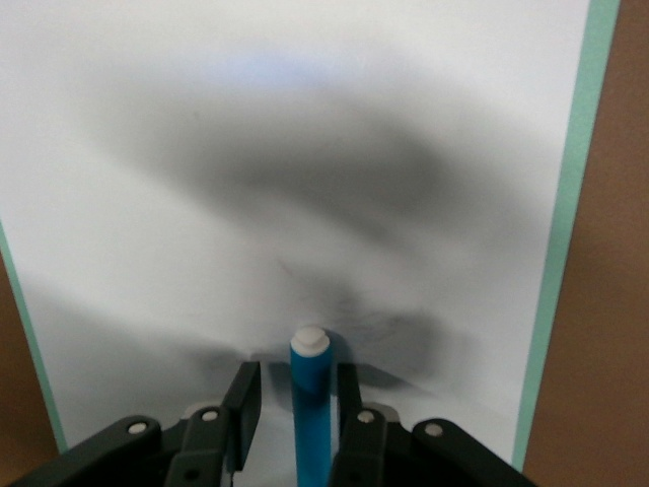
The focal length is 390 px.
- Please report the distance between the lens and the surface at (524, 85). Measure in cm. A rough figure will do.
- 12 centimeters
- Find the distance between the surface at (106, 176) and the camera. Measure in cm. A rough figure will do.
- 14 centimeters
- Point to a blue marker, then give the depth in cm.
- (311, 407), 16 centimeters
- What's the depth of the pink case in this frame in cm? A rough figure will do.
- I don't see the pink case anywhere in the frame.
